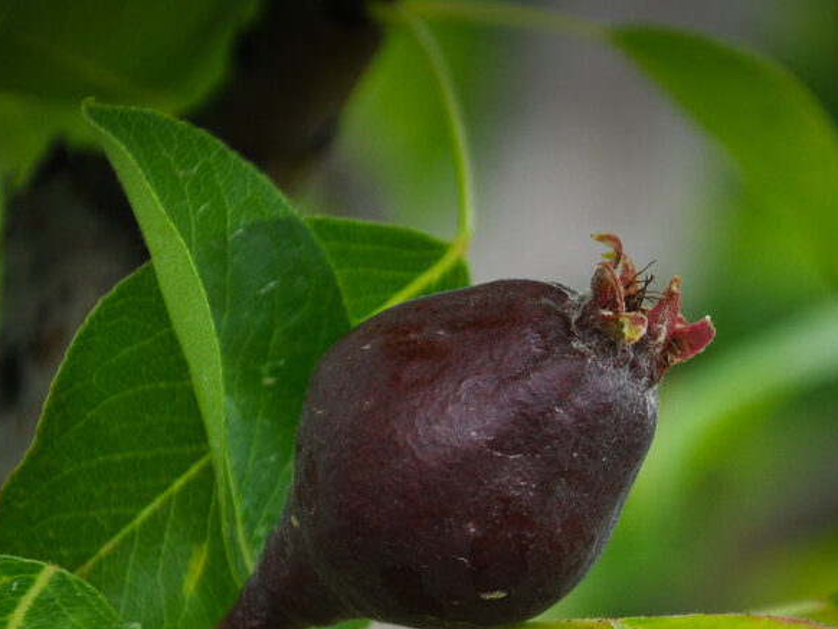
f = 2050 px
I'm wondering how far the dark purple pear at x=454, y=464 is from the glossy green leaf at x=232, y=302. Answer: Straight line: 32 mm.
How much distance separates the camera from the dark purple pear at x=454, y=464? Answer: Estimated at 167 mm.
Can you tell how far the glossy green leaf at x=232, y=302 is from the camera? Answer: Around 187 mm.
